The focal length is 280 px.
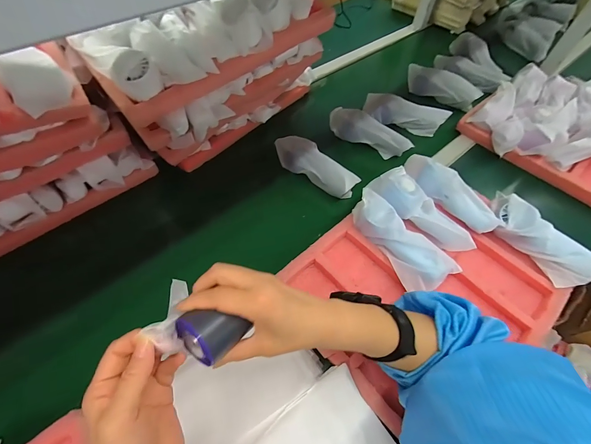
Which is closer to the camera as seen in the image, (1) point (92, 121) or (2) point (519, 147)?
(1) point (92, 121)

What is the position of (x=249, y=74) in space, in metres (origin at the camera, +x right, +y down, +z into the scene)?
(-0.092, -0.292, 0.570)

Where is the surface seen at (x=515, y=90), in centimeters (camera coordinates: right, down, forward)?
(52.4, -31.4, 69.7)

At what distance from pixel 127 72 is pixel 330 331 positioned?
0.452m

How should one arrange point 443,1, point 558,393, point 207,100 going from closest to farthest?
point 558,393 → point 207,100 → point 443,1

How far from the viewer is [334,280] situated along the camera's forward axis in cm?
45.9

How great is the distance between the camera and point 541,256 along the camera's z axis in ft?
1.577

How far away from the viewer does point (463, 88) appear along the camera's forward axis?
744 mm

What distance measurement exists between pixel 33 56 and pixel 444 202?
66.3 cm

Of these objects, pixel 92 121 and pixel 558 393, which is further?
pixel 92 121

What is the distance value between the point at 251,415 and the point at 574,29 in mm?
1170

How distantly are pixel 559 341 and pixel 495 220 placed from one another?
658mm

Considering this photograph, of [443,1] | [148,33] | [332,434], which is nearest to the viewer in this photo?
[332,434]

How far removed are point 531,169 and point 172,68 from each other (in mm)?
760

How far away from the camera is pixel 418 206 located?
49.6 cm

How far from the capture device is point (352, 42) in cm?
96.0

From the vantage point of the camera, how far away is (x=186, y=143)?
0.582 metres

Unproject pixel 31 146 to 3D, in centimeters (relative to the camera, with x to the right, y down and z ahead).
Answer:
(-40.2, -11.4, 42.8)

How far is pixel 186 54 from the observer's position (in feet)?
1.462

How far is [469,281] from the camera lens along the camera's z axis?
1.530 ft

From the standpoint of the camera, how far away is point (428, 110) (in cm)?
68.5

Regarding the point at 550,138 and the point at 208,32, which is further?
the point at 550,138

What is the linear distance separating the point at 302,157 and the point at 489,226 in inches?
14.13
